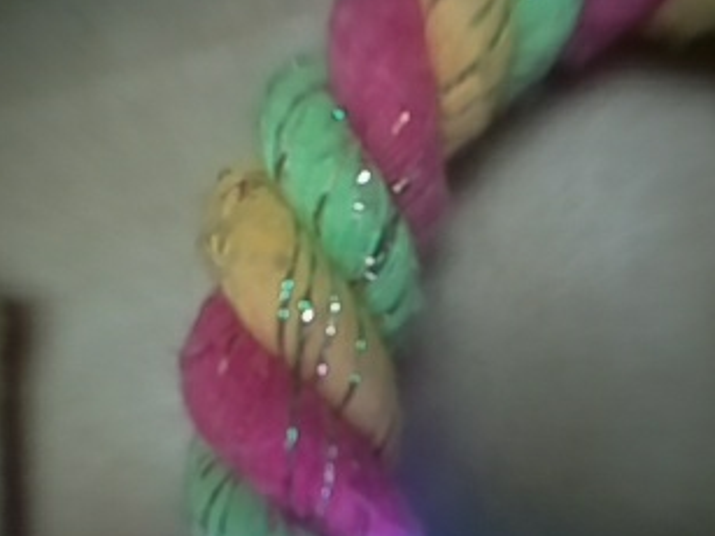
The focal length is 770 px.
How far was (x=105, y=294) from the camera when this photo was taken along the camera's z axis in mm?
82

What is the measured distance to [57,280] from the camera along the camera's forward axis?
3.23 inches

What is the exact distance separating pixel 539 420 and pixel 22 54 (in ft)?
0.222

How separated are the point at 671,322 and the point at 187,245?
0.169 ft

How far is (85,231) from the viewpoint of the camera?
0.083 metres

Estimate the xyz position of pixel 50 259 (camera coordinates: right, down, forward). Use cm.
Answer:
(-3.4, -0.1, 8.2)

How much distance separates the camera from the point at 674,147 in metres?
0.084

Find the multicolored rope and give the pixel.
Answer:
(308, 462)

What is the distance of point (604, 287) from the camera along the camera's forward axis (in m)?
0.082

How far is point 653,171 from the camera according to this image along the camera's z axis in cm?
8.4

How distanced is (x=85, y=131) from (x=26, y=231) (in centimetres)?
1.3

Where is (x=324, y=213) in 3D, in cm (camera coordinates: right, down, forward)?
(-0.3, -0.5, 7.2)

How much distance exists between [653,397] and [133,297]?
0.056 metres

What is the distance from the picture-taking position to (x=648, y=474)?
0.081 meters

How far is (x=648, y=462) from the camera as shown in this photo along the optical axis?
8.1 centimetres
